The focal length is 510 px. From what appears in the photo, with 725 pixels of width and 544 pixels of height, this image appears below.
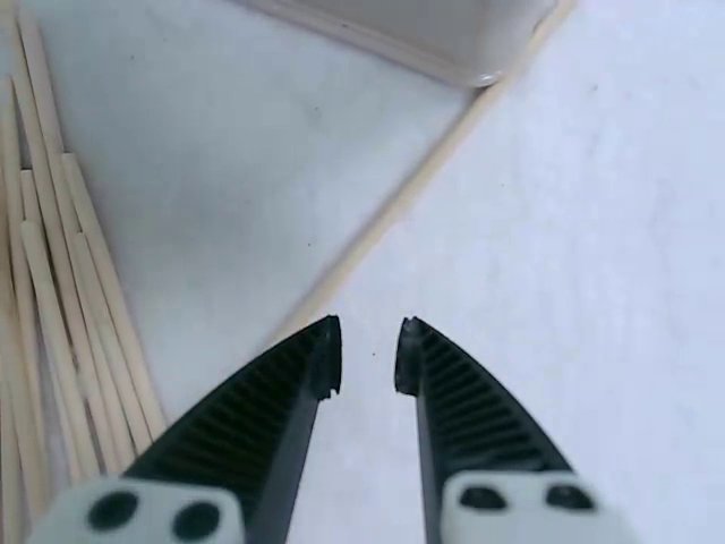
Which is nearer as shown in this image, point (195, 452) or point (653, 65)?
point (195, 452)

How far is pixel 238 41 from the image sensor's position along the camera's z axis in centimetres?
17.9

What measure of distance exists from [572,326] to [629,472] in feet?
0.182

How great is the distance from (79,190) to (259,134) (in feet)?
0.212

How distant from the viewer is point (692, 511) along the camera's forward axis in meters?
0.183

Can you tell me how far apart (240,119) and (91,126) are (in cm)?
5.2

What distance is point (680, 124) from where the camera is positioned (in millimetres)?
180

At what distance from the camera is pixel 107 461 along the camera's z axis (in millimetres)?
178

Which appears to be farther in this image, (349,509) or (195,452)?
(349,509)

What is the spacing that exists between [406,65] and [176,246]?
0.103 m

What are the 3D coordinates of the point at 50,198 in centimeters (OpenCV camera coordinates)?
(-11.1, -2.5, 17.7)

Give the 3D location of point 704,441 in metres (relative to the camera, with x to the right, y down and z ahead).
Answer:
(0.118, 0.060, 0.182)

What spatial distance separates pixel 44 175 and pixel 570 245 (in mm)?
185

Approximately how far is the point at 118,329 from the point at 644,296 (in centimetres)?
18.5

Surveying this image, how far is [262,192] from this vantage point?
0.590ft

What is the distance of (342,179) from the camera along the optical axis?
7.09 inches

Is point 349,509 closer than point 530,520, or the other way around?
point 530,520

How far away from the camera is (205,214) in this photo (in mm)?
180

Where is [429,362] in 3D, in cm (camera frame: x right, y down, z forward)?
(1.3, 2.1, 11.7)

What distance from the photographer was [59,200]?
0.177 m

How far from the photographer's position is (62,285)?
178 millimetres
